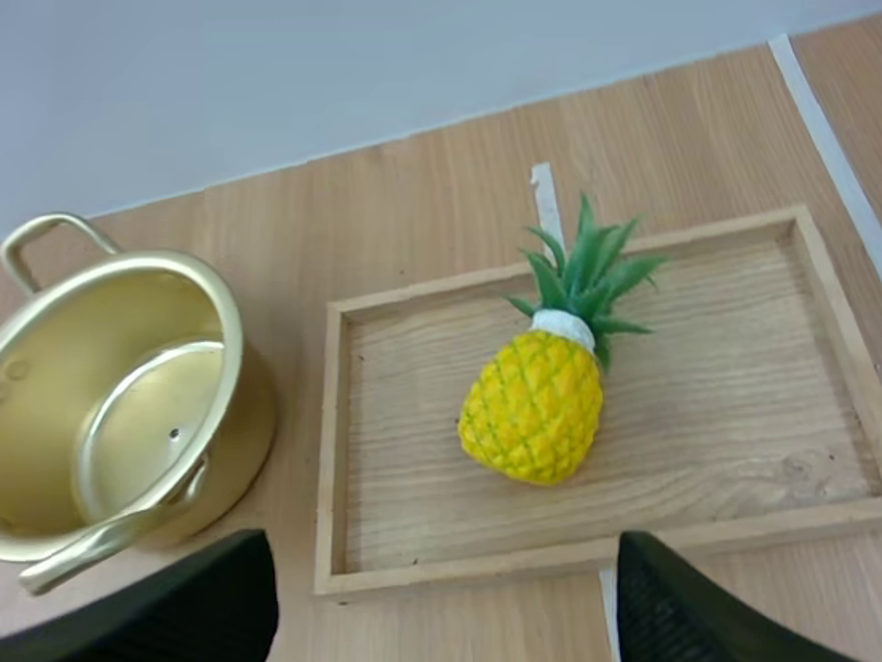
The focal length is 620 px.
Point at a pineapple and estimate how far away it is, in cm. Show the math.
Position in the image: (531, 411)
Opposite edges: (514, 478), (609, 227)
Span in the image = √((609 − 514)² + (478 − 227)²) = 268 px
True span ≈ 11.8 cm
Depth = focal length × true span / span in the image = 620 × 11.8 / 268 = 27.3 cm
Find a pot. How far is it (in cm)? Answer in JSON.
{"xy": [136, 395], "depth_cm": 37.3}
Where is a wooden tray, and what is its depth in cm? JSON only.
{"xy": [751, 432], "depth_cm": 28.5}
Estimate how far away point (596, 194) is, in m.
0.373
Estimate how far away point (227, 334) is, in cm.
29.4
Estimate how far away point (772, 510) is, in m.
0.268
